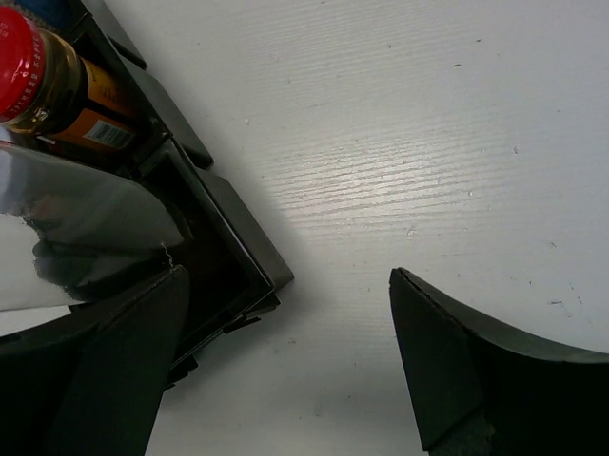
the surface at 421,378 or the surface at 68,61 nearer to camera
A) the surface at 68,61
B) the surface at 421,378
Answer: B
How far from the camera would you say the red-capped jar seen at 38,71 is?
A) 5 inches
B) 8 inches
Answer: B
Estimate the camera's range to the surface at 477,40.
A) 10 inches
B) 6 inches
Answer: A
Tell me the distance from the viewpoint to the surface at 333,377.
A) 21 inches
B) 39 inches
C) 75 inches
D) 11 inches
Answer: D
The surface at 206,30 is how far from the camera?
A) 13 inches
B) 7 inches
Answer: A
